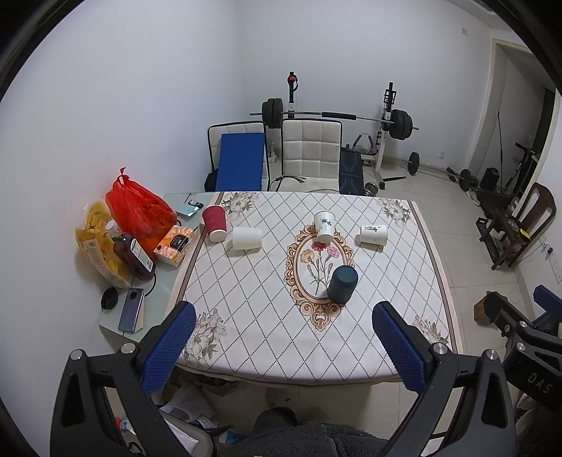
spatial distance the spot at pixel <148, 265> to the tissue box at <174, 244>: 4.6 inches
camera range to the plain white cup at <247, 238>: 25.9 inches
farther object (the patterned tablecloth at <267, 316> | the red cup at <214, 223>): the red cup
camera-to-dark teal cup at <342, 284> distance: 19.6 inches
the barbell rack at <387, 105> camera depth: 65.7 inches
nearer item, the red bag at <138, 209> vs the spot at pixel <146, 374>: the spot at pixel <146, 374>
